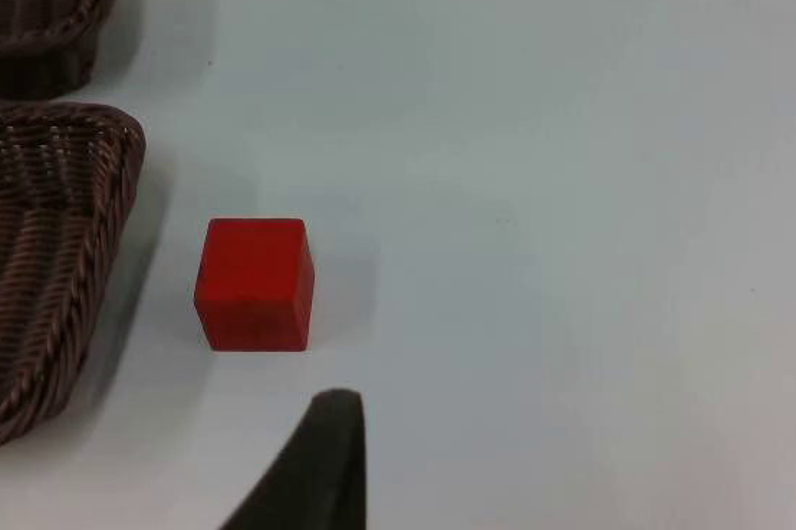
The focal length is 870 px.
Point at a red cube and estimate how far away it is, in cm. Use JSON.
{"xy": [256, 285], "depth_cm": 41.6}
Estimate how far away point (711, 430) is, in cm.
41.0
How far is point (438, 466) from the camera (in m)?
0.405
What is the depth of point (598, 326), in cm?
44.8
